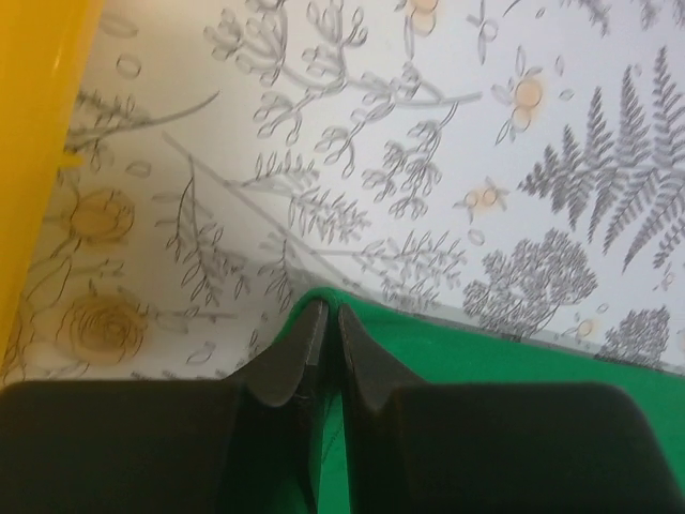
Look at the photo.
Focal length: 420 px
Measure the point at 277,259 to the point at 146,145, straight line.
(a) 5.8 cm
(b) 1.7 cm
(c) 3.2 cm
(a)
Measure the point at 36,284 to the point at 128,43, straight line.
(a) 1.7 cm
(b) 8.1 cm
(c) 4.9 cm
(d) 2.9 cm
(b)
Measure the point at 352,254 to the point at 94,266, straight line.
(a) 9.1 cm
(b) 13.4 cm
(a)
